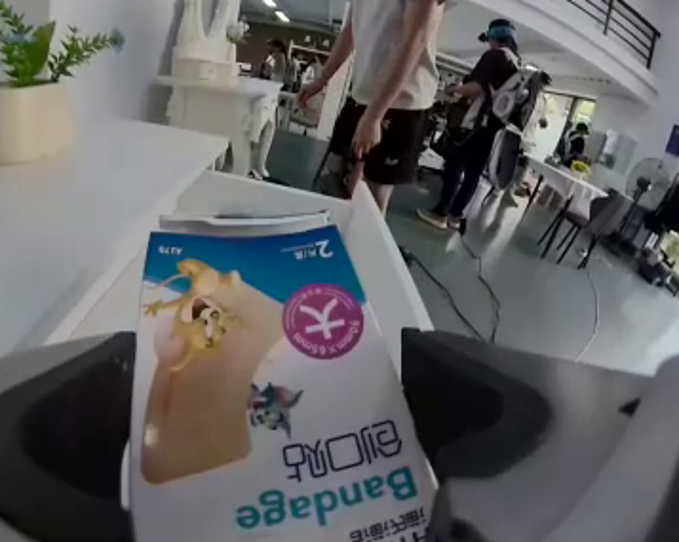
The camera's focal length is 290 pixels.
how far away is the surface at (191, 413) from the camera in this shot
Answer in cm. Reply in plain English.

About 7.9 centimeters.

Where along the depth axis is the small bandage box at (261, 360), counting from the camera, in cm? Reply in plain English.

The depth is 9.5 centimeters.

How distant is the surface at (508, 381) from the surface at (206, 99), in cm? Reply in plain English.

It comes to 125.1 centimeters.

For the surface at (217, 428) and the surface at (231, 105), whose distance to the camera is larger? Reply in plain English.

It's the surface at (231, 105).

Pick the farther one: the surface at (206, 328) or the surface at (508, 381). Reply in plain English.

The surface at (206, 328), it's more distant.

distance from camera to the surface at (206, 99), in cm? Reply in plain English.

Somewhere near 92.9 centimeters.

